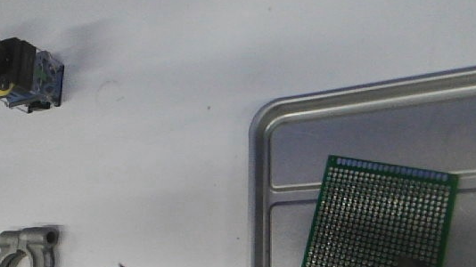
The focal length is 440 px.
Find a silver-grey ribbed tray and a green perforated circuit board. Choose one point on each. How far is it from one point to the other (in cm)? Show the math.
Silver-grey ribbed tray: pixel (265, 152), depth: about 23.6 cm
Green perforated circuit board: pixel (376, 249), depth: about 20.3 cm
Difference across the image: about 6.9 cm
Depth difference = 23.6 - 20.3 = 3.3 cm
Distance = sqrt(difference across the image^2 + depth difference^2) = sqrt(6.9^2 + 3.3^2) = 7.6 cm
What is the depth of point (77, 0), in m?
0.33
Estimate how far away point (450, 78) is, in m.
0.21
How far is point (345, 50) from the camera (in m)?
0.24
